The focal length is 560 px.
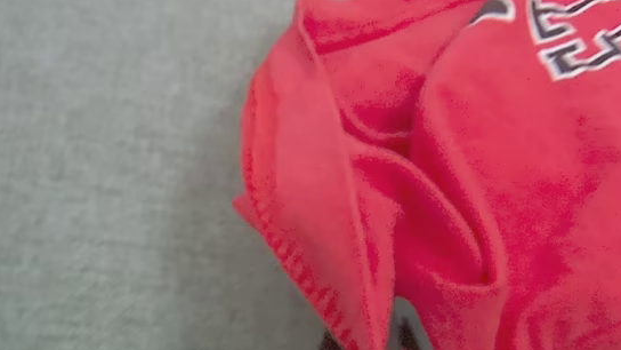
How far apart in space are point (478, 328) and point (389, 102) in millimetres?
71

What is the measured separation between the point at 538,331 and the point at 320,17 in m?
0.106

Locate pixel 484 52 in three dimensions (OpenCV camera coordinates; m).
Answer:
(0.054, -0.038, 0.176)

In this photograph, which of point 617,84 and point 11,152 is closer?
point 11,152

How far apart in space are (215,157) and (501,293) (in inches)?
2.99

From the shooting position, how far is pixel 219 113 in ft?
0.498

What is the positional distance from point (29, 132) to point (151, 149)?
0.026 m

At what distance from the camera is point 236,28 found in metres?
0.173

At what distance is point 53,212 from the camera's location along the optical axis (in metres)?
0.122

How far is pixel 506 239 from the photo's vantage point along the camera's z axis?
0.132 meters

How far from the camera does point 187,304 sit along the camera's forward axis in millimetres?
120

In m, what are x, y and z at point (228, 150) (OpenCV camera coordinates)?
(-0.021, -0.006, 0.146)

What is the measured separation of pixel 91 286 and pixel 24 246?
0.015 m

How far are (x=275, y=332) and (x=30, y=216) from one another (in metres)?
0.056

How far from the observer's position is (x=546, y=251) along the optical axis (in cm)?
13.3

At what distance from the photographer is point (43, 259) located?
0.116 meters

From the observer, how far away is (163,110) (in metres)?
0.146

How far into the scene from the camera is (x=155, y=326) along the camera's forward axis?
115 millimetres

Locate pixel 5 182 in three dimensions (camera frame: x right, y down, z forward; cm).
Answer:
(-6.3, 0.2, 12.2)
